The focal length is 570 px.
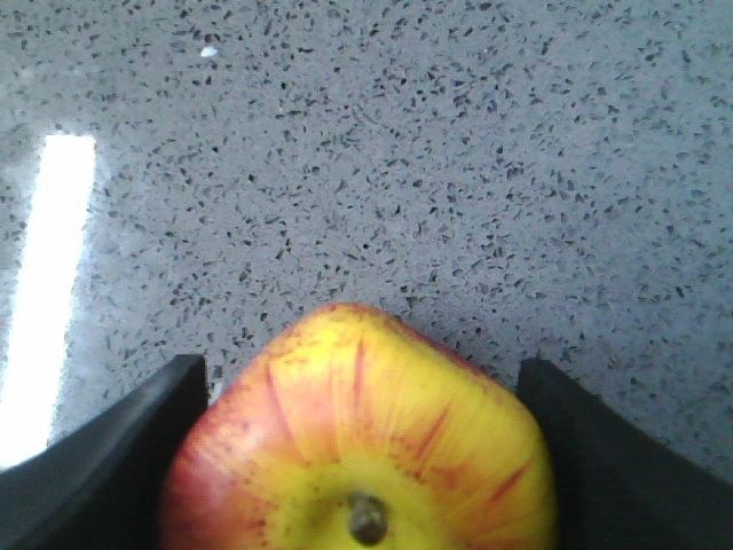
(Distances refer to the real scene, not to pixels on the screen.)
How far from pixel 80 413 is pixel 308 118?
0.100 m

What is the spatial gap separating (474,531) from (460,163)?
0.102 meters

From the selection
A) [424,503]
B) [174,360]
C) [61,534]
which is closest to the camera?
[61,534]

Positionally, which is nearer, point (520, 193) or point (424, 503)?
point (424, 503)

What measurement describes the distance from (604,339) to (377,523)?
0.094 meters

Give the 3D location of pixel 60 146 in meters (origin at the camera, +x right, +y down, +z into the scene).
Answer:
(-0.085, -0.031, 0.158)

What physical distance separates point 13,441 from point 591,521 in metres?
0.141

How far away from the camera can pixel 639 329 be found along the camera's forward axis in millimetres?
156

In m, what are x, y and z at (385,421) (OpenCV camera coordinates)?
(0.003, 0.025, 0.085)

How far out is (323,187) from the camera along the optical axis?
0.521 ft

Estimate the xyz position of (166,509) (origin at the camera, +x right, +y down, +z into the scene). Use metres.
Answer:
(-0.030, 0.038, 0.085)

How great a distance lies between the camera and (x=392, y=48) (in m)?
0.165

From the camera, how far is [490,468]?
86 mm

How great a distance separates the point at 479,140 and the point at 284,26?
6.5 cm

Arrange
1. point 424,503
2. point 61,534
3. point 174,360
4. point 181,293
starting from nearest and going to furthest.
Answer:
point 61,534 → point 424,503 → point 174,360 → point 181,293

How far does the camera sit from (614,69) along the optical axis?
16.7 centimetres

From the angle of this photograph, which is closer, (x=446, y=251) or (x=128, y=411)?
(x=128, y=411)

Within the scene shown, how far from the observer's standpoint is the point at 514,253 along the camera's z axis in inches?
6.22

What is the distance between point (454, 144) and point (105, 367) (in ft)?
0.369

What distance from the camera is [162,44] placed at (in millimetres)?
163

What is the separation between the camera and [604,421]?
8.7cm

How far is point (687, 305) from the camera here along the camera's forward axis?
15.8cm

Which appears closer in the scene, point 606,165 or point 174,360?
point 174,360
